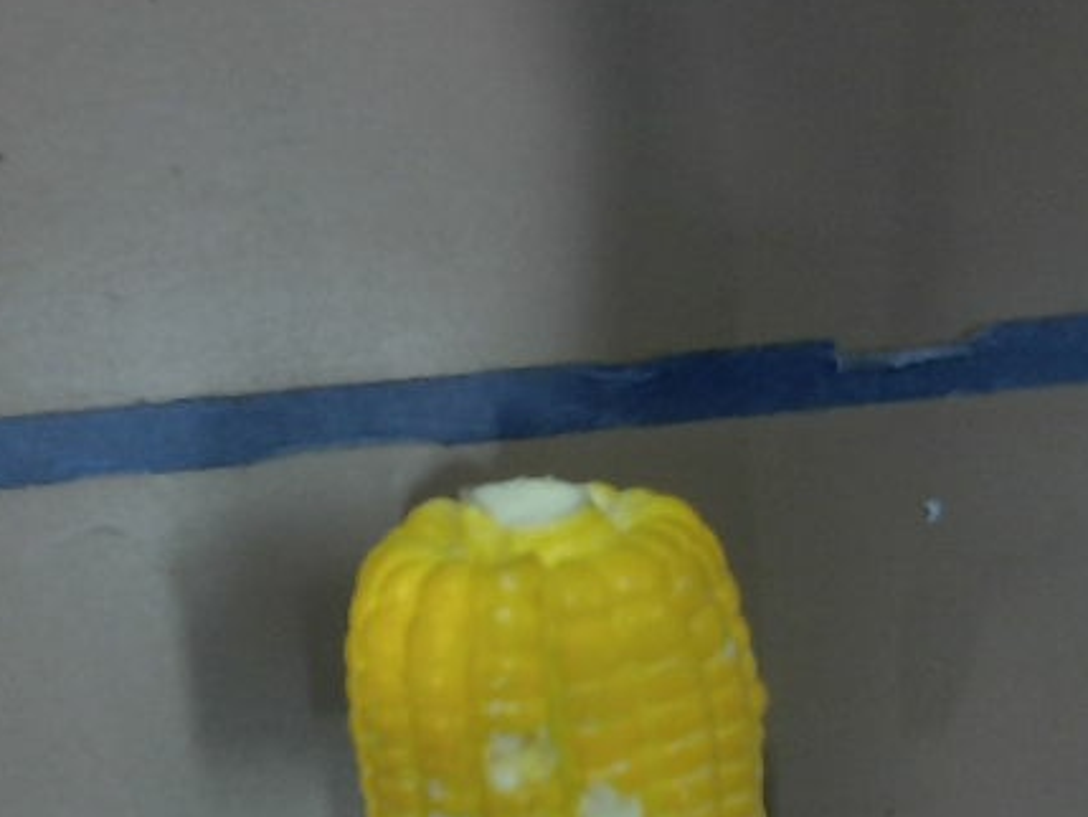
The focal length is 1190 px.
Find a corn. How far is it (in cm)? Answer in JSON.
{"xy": [556, 691], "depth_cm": 13.3}
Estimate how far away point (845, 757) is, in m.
0.18
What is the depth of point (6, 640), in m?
0.18
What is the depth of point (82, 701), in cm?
17.9
